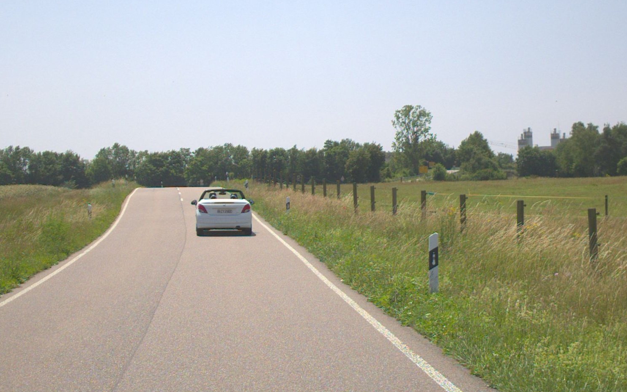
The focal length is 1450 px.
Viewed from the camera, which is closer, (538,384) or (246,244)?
(538,384)

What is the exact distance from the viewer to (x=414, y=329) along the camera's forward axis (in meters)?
16.6

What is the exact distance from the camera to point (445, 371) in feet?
41.6

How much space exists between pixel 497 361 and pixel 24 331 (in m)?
7.23

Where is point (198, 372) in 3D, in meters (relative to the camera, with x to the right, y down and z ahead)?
(-1.00, 1.53, 12.62)

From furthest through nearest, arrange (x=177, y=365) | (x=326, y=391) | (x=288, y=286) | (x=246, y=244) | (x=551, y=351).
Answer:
(x=246, y=244)
(x=288, y=286)
(x=177, y=365)
(x=551, y=351)
(x=326, y=391)

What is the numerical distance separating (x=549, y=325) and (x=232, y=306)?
603cm

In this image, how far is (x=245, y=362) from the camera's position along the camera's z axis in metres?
13.4

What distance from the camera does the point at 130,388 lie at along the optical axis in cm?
1156

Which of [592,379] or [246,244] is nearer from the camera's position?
[592,379]

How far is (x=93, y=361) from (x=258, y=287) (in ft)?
32.1

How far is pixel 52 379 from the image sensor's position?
1248cm

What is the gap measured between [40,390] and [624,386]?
4.66 meters

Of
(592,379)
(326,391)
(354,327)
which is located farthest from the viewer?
(354,327)

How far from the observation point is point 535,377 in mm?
11135

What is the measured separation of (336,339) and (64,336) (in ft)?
10.5

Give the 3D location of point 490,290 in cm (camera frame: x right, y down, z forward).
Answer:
(226, 120, 1854)

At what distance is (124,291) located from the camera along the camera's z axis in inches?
918

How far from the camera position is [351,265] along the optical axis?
27.6 metres

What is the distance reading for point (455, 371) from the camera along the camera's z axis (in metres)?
12.8

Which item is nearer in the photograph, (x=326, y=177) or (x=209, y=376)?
(x=209, y=376)

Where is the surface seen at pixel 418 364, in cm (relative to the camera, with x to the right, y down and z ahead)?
(95, 152, 1318)

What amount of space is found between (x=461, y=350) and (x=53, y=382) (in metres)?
3.92
